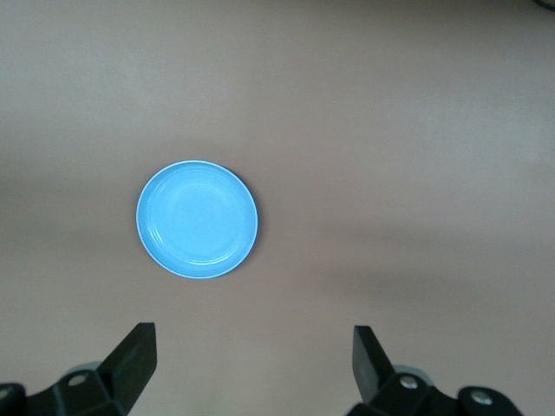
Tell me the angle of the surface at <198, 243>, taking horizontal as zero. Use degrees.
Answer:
1
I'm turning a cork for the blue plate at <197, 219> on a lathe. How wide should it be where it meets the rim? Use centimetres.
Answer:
18.6
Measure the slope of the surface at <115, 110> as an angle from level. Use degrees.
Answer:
0
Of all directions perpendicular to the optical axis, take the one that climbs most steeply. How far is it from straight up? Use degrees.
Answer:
80
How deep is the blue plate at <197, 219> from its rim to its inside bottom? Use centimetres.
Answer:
1.3
